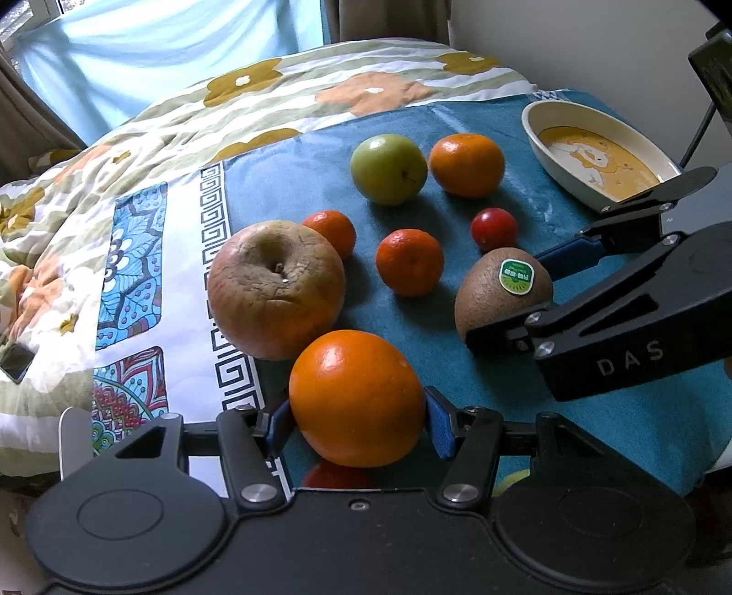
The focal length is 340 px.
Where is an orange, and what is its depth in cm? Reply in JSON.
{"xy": [357, 397], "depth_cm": 11.2}
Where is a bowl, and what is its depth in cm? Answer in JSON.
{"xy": [600, 159], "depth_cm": 26.3}
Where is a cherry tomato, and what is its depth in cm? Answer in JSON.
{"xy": [494, 228], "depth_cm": 20.0}
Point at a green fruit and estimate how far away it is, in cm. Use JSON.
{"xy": [387, 164], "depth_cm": 21.1}
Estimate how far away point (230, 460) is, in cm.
7.3
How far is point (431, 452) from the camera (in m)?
0.16
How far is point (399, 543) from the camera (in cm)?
4.9
